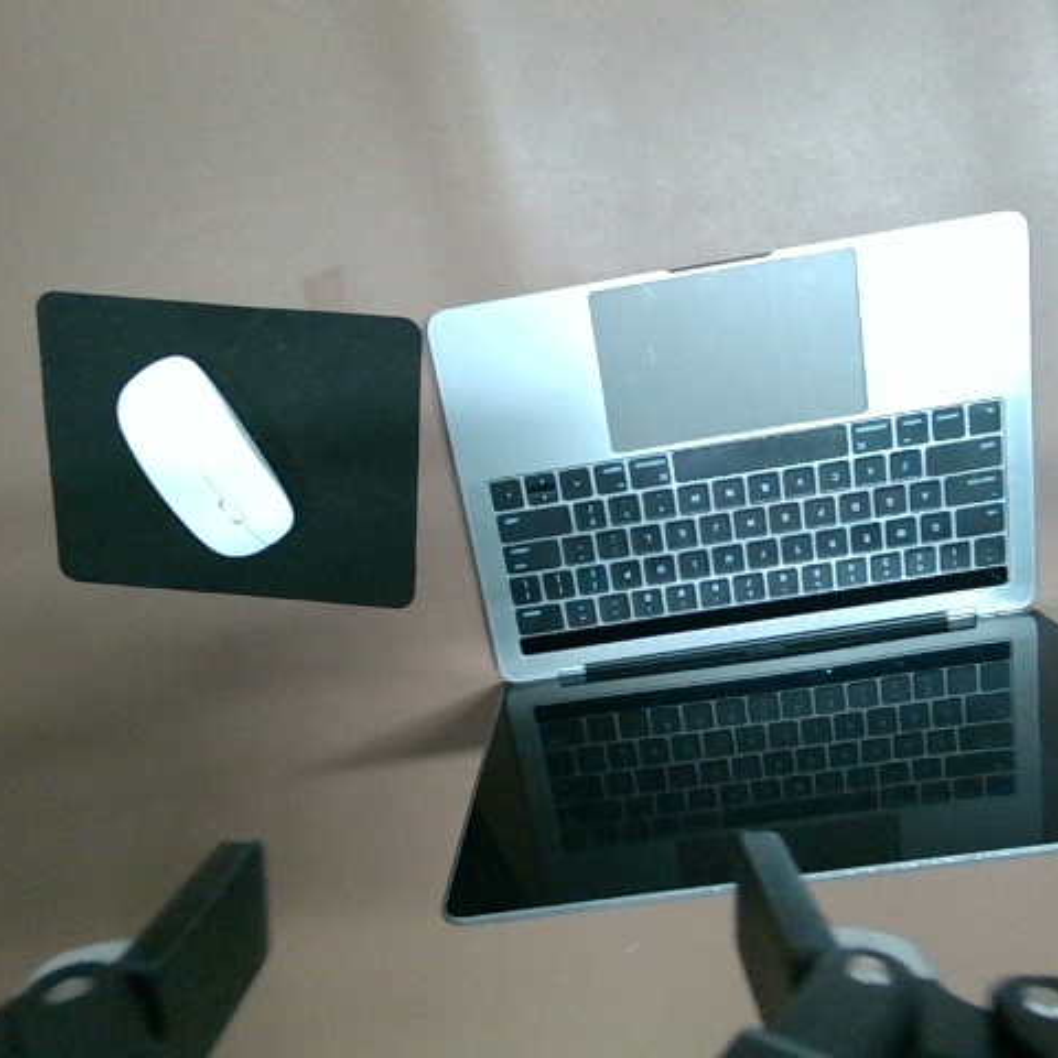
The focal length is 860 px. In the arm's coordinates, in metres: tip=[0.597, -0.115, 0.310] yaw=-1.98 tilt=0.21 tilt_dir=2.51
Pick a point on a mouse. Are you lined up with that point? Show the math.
Mouse: pixel (186, 435)
Where the gripper would land: (564, 489)
Error right in the image ≈ -0.195 m
Error up in the image ≈ 0.035 m
Image right, in the arm's axes = (cos(yaw), sin(yaw)) = (cos(-1.98), sin(-1.98)) = (-0.398, -0.917)
Image up, in the arm's axes = (-sin(yaw), cos(yaw)) = (0.917, -0.398)
Move = error right * image right + error up * image up = -0.195 * (-0.398, -0.917) + 0.035 * (0.917, -0.398) = (0.110, 0.165) m
Target = tip + move = (0.597, -0.115) + (0.110, 0.165) = (0.707, 0.050) m
Distance to move = sqrt(0.110^2 + 0.165^2) = 0.198 m
Lined up (within 0.02 m)? 0.198 >= 0.02, so no
